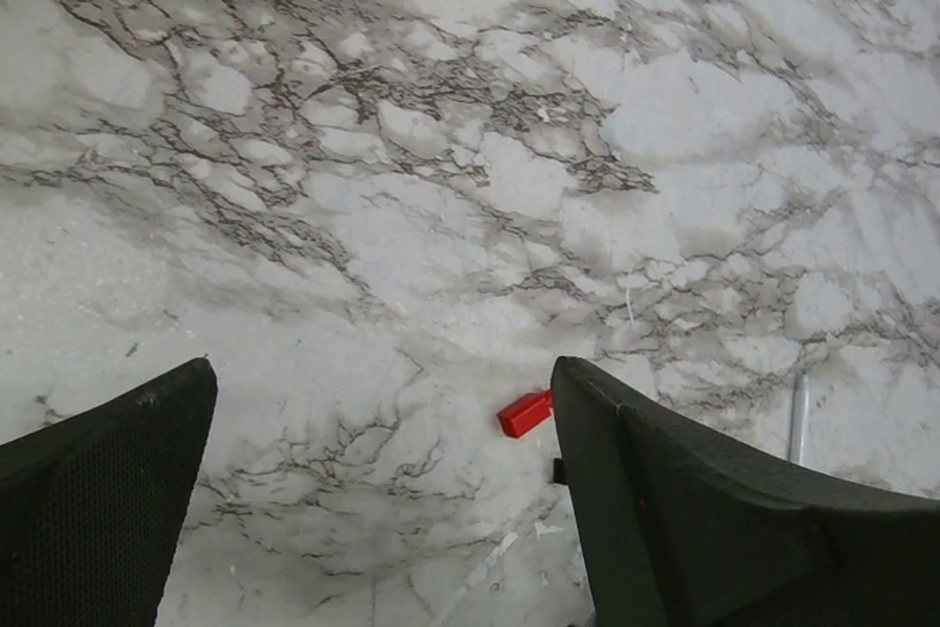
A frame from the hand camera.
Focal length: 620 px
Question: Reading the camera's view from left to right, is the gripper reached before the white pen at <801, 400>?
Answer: Yes.

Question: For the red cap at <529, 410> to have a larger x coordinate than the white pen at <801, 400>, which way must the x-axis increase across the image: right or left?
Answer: Left.

